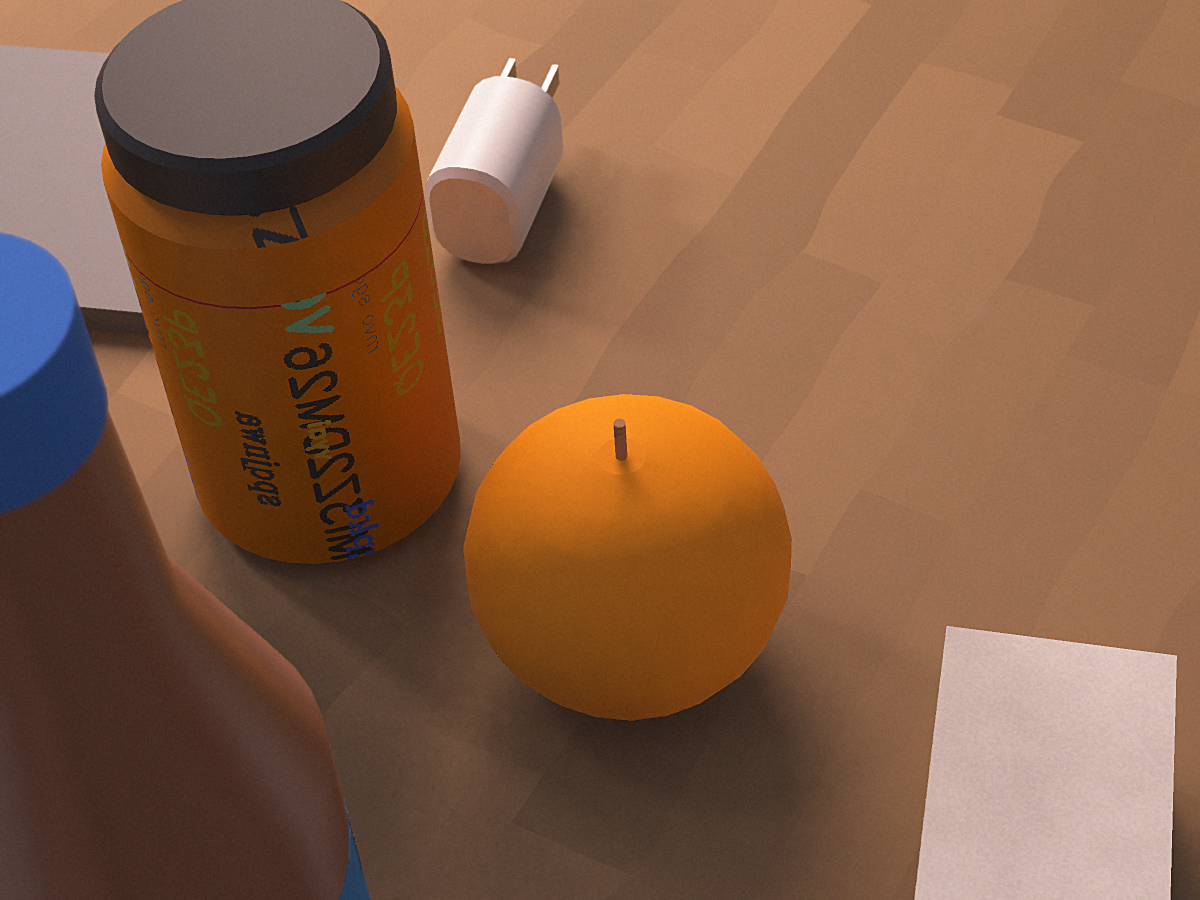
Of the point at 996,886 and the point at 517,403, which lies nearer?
the point at 996,886

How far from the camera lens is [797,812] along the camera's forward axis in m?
0.455

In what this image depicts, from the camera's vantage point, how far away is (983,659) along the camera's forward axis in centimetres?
42.8

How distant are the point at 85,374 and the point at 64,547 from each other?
22 mm

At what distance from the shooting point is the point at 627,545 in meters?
0.428

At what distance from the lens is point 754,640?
44.6cm

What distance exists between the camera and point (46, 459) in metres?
0.237

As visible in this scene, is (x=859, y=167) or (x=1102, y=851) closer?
(x=1102, y=851)

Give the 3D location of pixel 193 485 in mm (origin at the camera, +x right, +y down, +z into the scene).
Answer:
(-99, 9, 512)

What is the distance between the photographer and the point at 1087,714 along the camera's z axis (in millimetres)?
417

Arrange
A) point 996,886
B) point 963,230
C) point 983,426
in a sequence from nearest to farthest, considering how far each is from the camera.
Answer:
point 996,886, point 983,426, point 963,230

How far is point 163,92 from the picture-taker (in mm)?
427

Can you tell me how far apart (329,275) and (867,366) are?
0.165 m

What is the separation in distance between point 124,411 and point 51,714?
0.288 meters

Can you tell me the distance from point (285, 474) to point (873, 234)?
18.8 cm

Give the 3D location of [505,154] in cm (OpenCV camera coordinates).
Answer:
(-2.5, -7.8, 55.6)

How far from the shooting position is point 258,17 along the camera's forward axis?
44.3 cm
